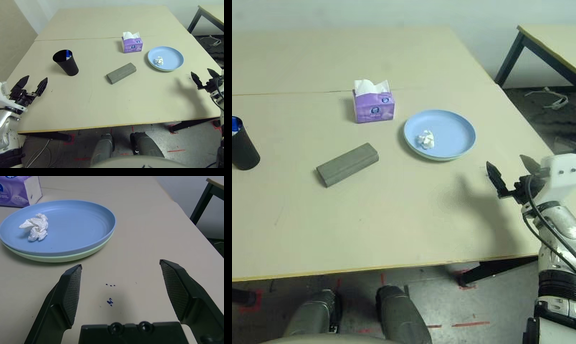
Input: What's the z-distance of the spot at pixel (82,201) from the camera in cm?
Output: 31.4 cm
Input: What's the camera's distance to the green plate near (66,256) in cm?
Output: 19.3 cm
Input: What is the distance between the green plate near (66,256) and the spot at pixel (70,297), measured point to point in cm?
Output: 10.8 cm
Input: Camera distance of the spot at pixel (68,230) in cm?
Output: 27.7 cm
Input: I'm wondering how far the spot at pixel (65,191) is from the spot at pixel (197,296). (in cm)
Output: 48.6 cm
